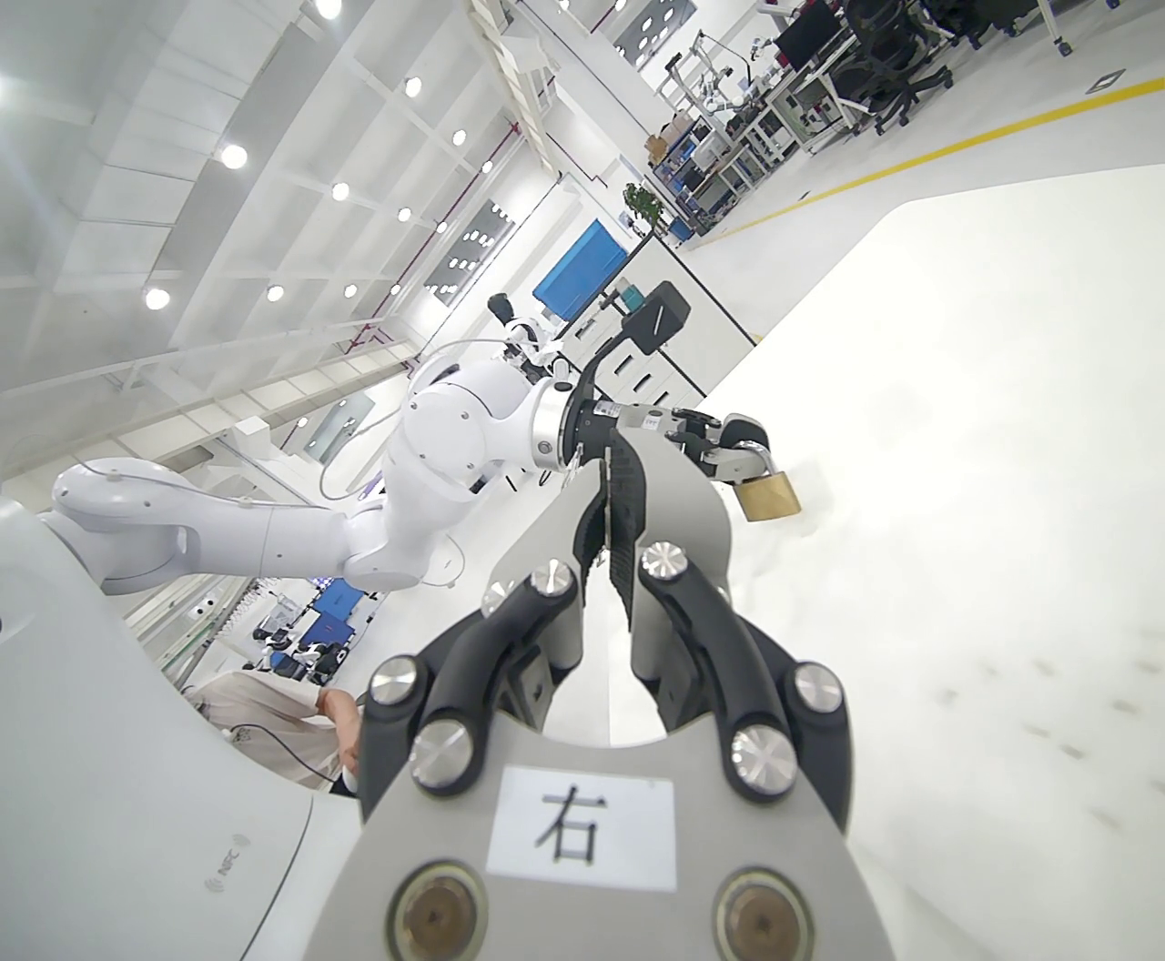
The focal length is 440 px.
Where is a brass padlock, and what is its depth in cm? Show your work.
Location: (767, 498)
Edges: (736, 491), (783, 472)
Size in pixels = √((783 - 736)² + (491 - 472)²) = 51 px
Actual size ≈ 3.7 cm
Distance = focal length × actual size / size in pixels = 440 × 3.7 / 51 = 31.9 cm
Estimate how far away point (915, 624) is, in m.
0.219
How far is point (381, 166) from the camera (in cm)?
421.7
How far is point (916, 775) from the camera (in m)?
0.176
